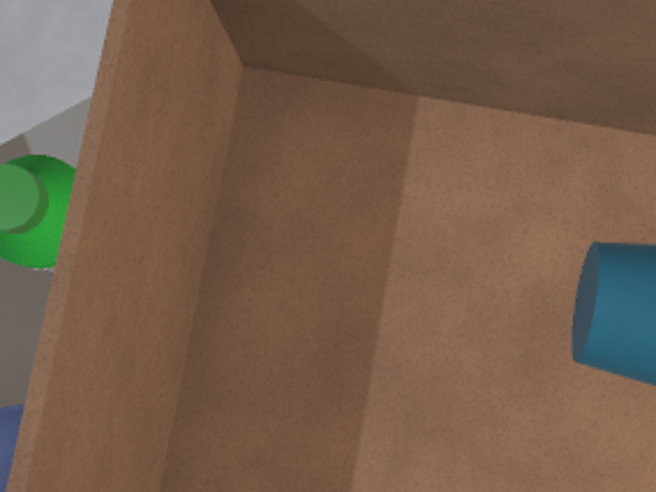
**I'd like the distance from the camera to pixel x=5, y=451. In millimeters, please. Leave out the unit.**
578

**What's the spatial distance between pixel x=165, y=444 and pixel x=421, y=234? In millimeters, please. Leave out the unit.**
181

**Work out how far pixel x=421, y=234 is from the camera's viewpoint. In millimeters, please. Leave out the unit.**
580

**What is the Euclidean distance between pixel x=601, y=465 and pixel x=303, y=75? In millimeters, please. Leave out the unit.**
278

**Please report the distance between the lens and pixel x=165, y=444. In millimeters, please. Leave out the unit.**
566

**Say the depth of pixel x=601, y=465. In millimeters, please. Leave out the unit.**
557

